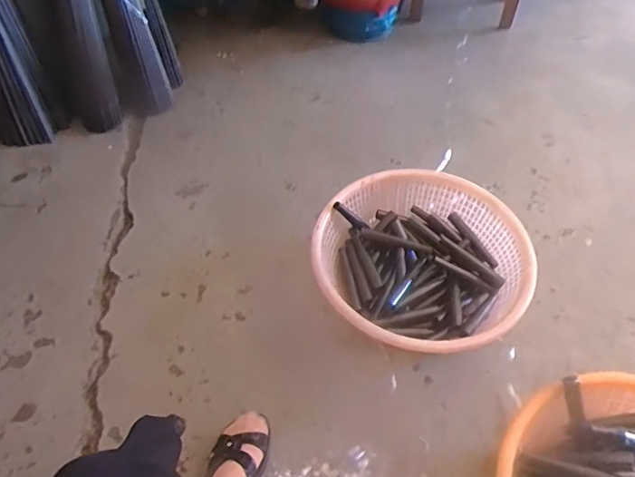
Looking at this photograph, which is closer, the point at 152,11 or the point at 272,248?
the point at 272,248

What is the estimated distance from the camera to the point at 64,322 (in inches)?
38.42

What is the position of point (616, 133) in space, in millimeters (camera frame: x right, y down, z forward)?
(764, -267, 1294)

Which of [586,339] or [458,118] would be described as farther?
[458,118]

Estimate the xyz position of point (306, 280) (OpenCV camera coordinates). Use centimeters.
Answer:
(-2.3, 8.8, 105.5)

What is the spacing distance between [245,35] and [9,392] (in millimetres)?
1196

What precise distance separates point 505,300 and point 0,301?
3.142 feet

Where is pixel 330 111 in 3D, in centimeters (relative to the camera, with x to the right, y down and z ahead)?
(3.4, -34.4, 136.7)

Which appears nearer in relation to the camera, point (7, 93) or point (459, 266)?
point (459, 266)

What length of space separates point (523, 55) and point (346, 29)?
0.531 m

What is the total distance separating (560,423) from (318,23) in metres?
1.361

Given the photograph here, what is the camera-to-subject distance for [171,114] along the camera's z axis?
134.2 cm

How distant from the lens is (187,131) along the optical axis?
4.271 feet

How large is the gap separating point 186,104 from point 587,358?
1.119 metres

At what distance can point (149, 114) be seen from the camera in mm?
1337

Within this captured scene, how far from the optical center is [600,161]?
4.060 feet

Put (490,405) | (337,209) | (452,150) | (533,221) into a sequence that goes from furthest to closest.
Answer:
(452,150)
(533,221)
(337,209)
(490,405)

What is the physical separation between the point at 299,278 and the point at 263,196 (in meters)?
0.242

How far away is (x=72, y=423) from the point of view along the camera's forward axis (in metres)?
0.858

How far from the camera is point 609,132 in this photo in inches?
50.98

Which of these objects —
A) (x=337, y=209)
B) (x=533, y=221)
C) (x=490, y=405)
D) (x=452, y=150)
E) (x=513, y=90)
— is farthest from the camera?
(x=513, y=90)

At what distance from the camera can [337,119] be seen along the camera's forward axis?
134.6 cm

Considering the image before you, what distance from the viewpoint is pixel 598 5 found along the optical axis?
5.483ft
